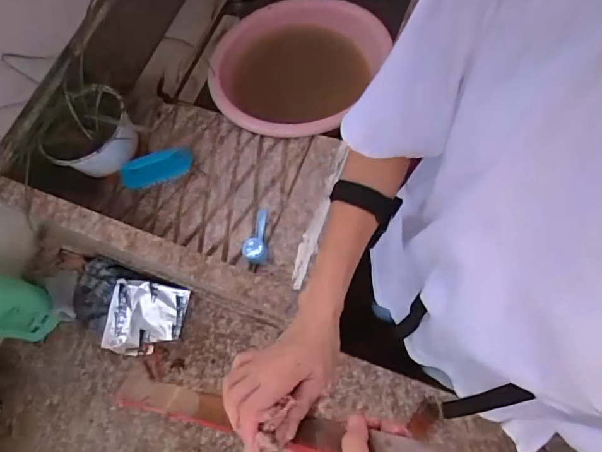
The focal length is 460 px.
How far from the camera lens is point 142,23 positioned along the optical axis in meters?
0.987

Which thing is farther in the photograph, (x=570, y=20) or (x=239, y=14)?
(x=239, y=14)

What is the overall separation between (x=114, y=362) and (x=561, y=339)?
0.799 metres

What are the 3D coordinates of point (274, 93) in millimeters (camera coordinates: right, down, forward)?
(-69, -342, 1179)

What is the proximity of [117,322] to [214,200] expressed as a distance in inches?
12.80

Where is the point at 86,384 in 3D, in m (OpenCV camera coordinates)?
(-0.408, 0.301, 0.865)

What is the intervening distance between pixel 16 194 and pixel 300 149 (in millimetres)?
456

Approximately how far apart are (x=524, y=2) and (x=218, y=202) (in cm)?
58.3

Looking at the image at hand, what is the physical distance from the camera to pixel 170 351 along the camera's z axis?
873 millimetres

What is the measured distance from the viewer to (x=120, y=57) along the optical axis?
1034mm

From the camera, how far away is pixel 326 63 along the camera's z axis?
3.703ft

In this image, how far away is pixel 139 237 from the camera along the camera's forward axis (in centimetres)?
69.2

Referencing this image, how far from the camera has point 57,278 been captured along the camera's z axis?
863 mm

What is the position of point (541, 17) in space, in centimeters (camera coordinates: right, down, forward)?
(13.8, -11.9, 26.1)

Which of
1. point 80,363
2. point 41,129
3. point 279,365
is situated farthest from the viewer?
point 80,363

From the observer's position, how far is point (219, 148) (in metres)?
0.819

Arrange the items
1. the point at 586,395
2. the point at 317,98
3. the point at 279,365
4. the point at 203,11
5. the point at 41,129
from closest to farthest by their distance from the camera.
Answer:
the point at 586,395, the point at 279,365, the point at 41,129, the point at 203,11, the point at 317,98

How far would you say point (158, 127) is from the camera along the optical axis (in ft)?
2.828

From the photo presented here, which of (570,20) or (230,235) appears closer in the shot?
(570,20)

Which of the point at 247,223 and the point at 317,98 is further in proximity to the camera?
the point at 317,98

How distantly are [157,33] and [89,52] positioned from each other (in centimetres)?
15.3

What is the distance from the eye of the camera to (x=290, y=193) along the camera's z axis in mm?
755

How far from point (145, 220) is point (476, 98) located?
2.030ft
